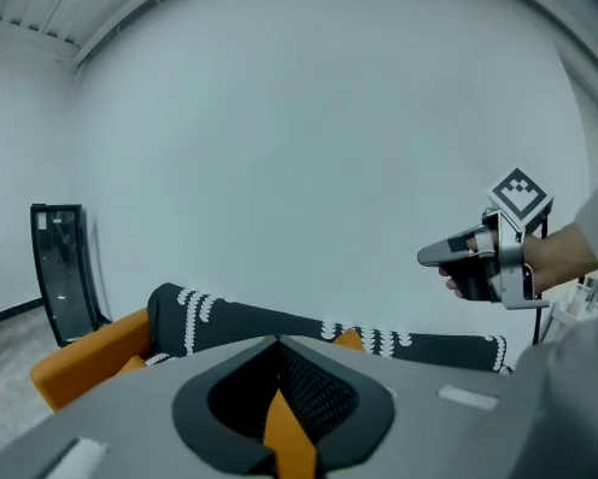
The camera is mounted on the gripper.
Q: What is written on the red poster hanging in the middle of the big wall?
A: There is no red poster there; the middle of the big wall is bare.
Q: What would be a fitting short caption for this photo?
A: Hand holding a gripper device near a couch
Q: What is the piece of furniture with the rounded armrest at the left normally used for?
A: Sitting or lounging on
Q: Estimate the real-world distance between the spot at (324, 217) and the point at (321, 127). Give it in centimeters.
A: Around 30.0cm
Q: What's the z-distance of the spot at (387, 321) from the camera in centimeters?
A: Around 57.4cm
